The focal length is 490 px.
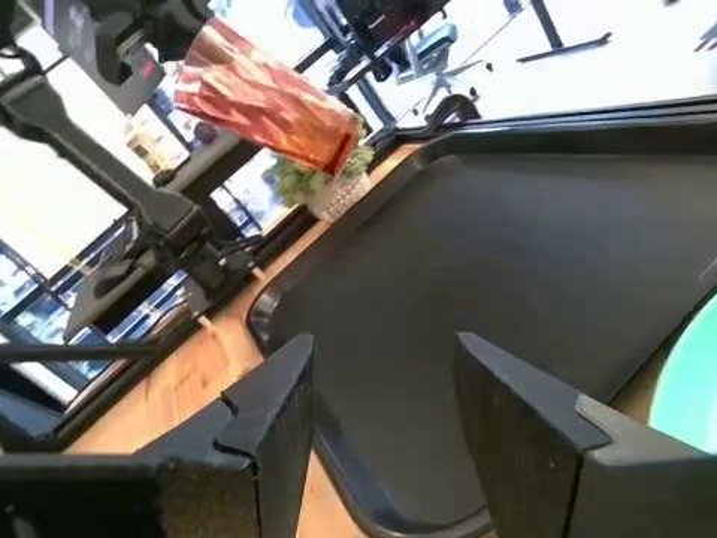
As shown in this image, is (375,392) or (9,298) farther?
(9,298)

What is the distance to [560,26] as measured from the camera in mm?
3409

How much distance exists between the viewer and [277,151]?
1.467 ft

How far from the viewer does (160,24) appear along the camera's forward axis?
1.397ft

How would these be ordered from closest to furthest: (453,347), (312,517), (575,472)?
(575,472) → (312,517) → (453,347)

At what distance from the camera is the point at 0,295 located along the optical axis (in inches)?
127.30

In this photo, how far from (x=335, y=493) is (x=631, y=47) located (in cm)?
303.2

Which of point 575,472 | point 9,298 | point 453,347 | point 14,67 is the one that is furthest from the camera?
point 9,298

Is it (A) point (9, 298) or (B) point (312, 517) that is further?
(A) point (9, 298)

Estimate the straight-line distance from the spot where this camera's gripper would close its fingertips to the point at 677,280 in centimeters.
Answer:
25.1

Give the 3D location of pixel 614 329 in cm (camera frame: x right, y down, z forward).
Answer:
(14.9, 3.5, 28.6)

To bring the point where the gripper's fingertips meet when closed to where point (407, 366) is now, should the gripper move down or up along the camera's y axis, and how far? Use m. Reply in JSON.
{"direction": "down", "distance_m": 0.056}

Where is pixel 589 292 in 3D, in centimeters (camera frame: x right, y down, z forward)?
(15.0, 1.5, 31.9)

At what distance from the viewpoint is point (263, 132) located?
434mm

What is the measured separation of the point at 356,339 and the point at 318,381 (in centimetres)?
5.0

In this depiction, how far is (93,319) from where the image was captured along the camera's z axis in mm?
998

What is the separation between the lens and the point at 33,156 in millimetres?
3039

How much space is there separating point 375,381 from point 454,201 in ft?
0.778

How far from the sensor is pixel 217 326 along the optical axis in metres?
0.683

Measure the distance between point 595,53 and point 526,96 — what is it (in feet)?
1.424

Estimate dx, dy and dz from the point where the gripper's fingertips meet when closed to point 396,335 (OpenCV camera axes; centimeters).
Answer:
(2.5, 3.7, 30.1)

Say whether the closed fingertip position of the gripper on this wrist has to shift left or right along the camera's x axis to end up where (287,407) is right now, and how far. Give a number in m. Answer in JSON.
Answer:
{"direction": "left", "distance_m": 0.018}

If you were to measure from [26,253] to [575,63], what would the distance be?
370.4 centimetres

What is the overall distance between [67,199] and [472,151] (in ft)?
10.909

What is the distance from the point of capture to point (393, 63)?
3413mm

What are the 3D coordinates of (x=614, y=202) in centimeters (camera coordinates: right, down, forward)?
(19.2, -5.0, 36.9)

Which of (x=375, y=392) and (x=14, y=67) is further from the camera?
(x=14, y=67)
